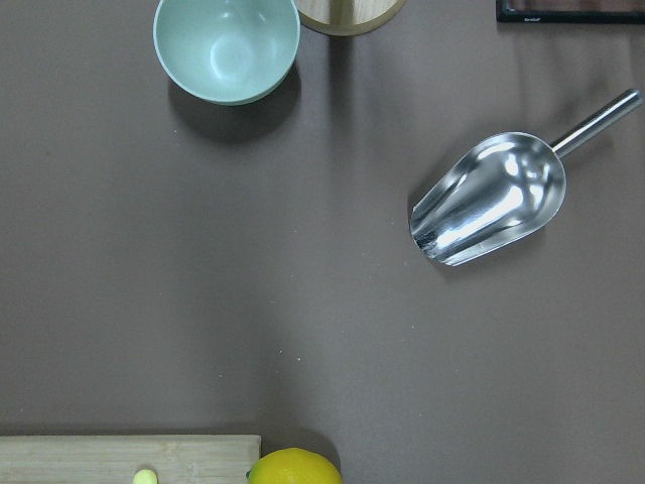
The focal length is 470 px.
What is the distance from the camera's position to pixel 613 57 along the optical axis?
1.579 ft

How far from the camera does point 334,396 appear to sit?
1.516 feet

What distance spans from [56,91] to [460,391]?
1.675 ft

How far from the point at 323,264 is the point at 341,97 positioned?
0.173 metres

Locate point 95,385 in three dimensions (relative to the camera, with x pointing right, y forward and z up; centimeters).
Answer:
(-22.7, 46.2, -14.4)

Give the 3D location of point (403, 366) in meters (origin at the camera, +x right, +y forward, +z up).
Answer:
(0.079, 0.464, -0.125)

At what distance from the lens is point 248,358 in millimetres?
464

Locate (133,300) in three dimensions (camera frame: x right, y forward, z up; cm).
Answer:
(-19.1, 46.7, -6.1)

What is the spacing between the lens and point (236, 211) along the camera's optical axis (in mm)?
472

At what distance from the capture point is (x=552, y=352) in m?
0.464

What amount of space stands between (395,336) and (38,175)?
396mm

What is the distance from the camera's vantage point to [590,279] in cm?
46.8

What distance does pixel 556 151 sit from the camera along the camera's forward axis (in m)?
0.439

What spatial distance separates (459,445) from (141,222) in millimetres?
387

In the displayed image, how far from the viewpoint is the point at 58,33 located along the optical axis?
48.2 cm

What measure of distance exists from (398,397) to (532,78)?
353 mm

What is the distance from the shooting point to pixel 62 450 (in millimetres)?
443

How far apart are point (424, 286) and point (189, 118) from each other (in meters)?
0.294
